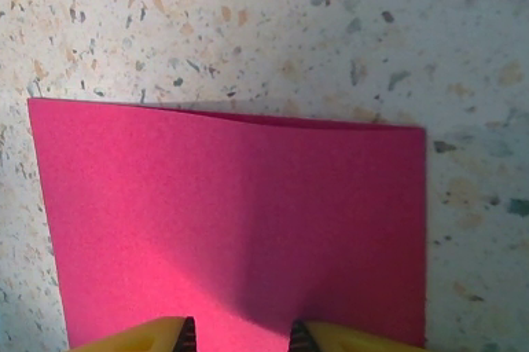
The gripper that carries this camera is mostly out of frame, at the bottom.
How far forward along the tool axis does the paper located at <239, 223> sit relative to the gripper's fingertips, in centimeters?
1.0 centimeters from the fingertips.
